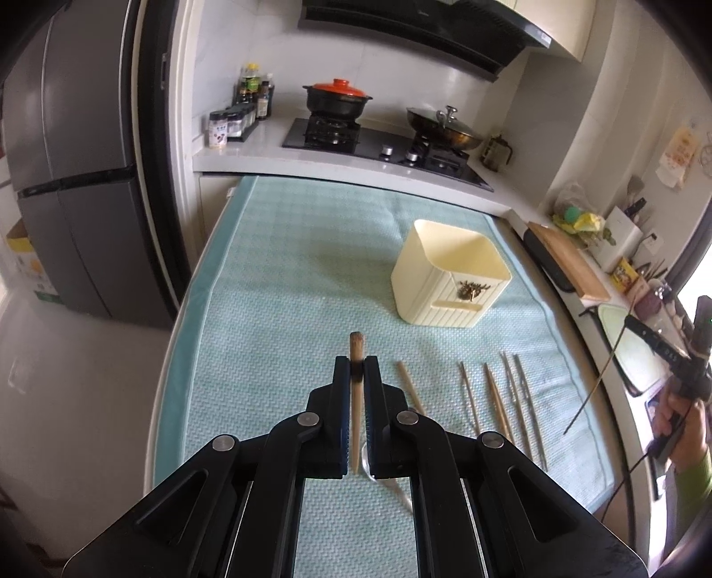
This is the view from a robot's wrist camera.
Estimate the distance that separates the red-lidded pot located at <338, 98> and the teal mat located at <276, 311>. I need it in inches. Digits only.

29.6

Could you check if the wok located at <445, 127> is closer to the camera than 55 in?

Yes.

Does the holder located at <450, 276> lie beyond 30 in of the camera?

No.

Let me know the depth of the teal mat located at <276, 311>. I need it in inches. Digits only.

16.1

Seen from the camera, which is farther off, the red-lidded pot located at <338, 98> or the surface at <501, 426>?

red-lidded pot located at <338, 98>

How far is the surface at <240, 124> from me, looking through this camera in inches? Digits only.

27.0

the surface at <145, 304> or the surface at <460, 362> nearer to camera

surface at <460, 362>

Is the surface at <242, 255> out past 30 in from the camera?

No.

